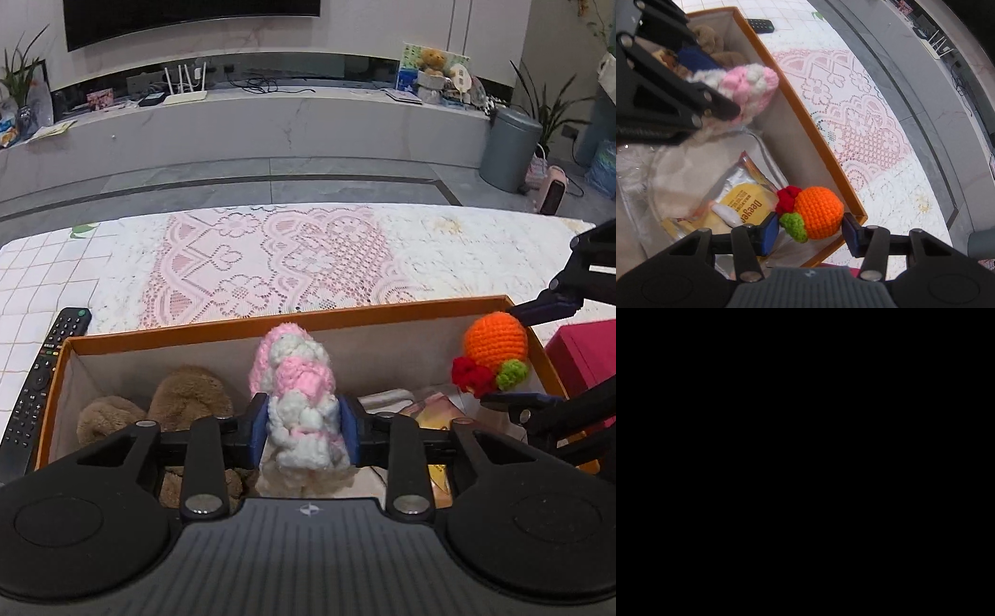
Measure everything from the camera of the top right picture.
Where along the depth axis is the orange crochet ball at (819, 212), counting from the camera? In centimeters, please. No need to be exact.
roughly 12 centimetres
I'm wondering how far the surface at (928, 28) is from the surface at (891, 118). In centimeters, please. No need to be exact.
roughly 155 centimetres
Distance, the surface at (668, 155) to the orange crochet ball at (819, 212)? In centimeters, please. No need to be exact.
roughly 15 centimetres
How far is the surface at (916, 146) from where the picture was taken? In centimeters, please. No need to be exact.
roughly 118 centimetres
